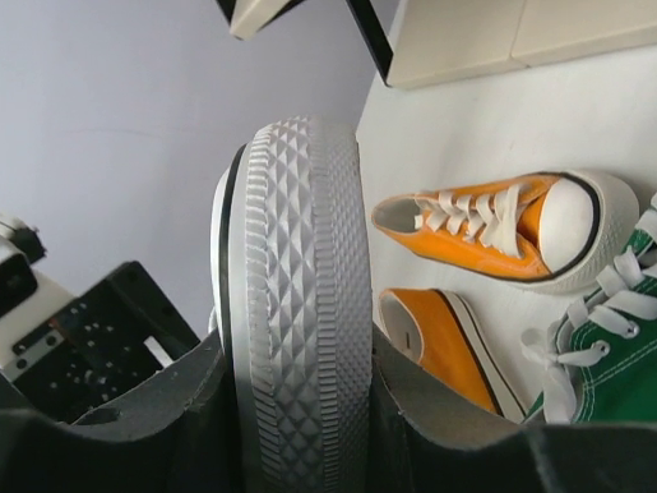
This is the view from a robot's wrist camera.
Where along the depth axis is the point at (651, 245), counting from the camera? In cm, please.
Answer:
25.8
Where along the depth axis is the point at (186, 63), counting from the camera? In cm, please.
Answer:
71.1
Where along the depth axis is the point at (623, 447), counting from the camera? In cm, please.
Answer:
3.3
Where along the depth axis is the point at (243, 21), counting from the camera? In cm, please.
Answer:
48.9
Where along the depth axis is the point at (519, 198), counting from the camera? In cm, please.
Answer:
35.3
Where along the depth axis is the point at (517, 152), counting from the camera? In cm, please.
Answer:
44.0
